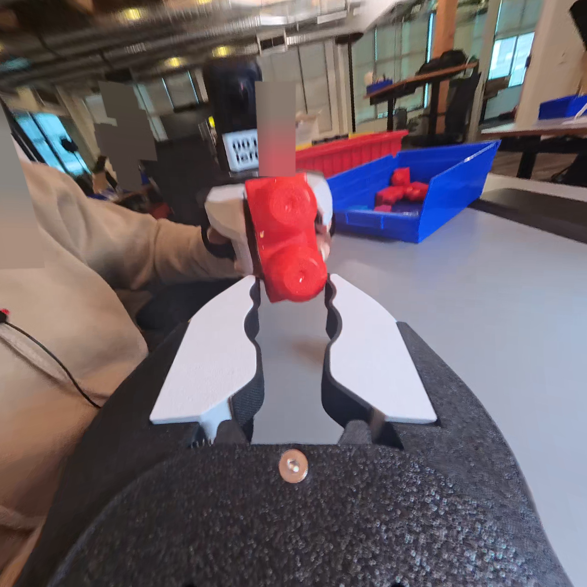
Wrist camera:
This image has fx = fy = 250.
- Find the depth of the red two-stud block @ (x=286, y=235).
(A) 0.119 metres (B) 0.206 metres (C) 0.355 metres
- (A)
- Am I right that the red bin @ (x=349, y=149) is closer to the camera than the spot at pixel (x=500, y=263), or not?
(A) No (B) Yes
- (A)
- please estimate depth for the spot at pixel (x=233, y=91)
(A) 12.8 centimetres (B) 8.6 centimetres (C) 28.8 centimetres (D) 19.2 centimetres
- (D)
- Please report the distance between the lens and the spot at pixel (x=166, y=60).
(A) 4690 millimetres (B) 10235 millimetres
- (A)
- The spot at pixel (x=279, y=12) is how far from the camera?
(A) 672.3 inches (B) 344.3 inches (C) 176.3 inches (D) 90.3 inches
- (C)
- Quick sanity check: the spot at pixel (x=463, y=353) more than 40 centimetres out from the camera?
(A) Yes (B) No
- (B)
